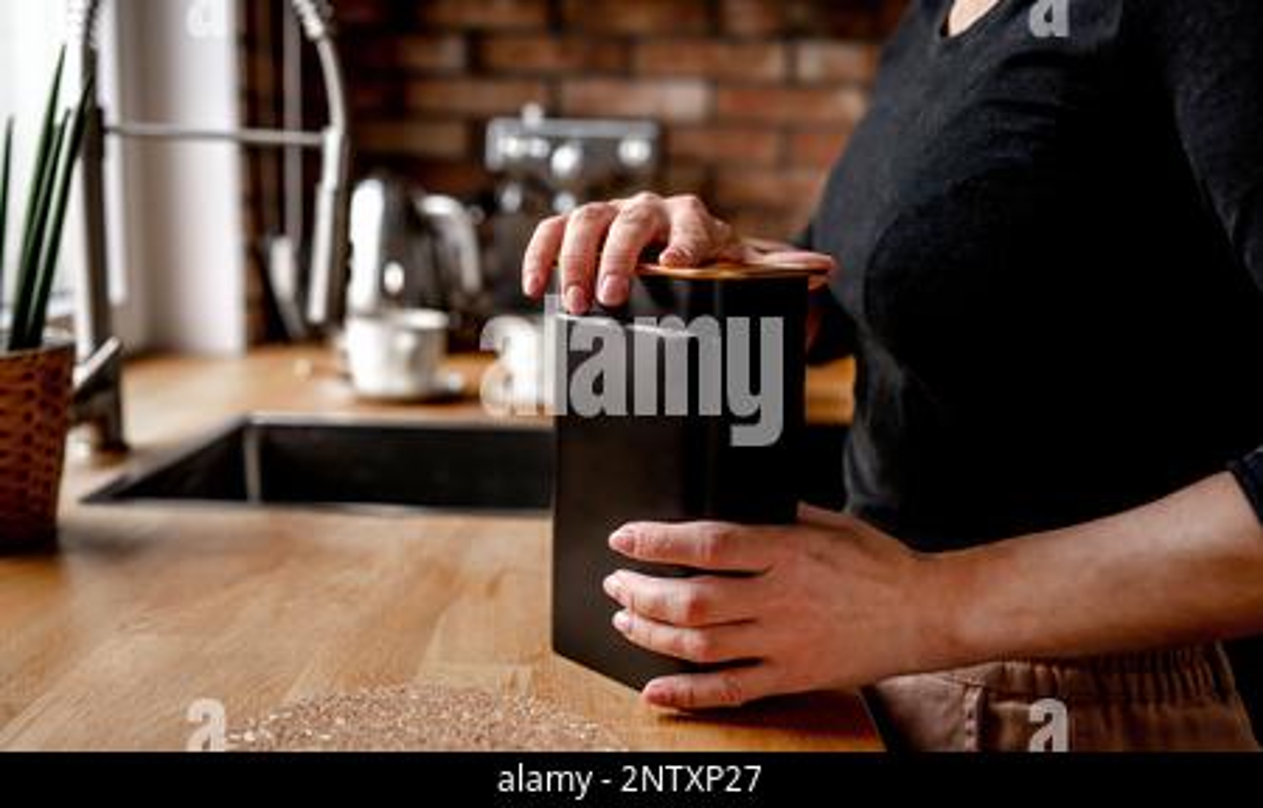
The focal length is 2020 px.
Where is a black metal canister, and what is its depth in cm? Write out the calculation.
Location: (672, 436)
Endpoints: (565, 655), (745, 267)
Apparent size = √((745 − 565)² + (655 − 267)²) = 428 px
Real size ≈ 22.0 cm
Distance = focal length × real size ÷ apparent size = 2020 × 22.0 ÷ 428 = 103.8 cm
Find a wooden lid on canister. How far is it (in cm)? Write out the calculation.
Location: (733, 270)
Endpoints: (638, 270), (829, 270)
Apparent size = 829 − 638 = 191 px
Real size ≈ 9.7 cm
Distance = focal length × real size ÷ apparent size = 2020 × 9.7 ÷ 191 = 102.6 cm
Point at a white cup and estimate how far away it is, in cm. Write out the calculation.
Location: (397, 354)
Endpoints: (346, 354), (444, 352)
Apparent size = √((444 − 346)² + (354 − 352)²) = 98 px
Real size ≈ 8.5 cm
Distance = focal length × real size ÷ apparent size = 2020 × 8.5 ÷ 98 = 175.2 cm
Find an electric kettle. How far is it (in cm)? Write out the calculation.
Location: (411, 253)
Endpoints: (355, 192), (475, 315)
Apparent size = √((475 − 355)² + (315 − 192)²) = 172 px
Real size ≈ 16.8 cm
Distance = focal length × real size ÷ apparent size = 2020 × 16.8 ÷ 172 = 197.3 cm
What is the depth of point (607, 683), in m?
1.091
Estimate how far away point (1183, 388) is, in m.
1.133
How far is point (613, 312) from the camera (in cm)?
105.2
